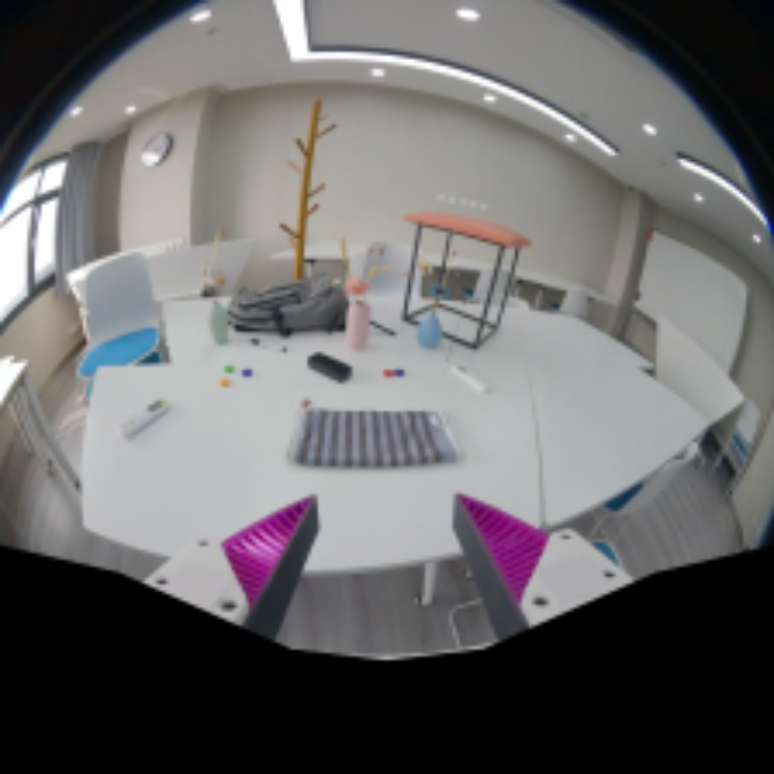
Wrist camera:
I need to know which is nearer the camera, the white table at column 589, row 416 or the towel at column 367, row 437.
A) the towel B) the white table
A
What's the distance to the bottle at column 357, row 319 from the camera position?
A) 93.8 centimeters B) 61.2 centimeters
A
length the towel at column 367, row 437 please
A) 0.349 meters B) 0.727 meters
A
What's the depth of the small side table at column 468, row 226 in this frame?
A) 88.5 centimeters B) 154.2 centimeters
A
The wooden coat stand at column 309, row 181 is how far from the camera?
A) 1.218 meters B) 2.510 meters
A
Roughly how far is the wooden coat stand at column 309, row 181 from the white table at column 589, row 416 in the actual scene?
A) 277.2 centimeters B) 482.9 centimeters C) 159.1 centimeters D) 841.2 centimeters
C
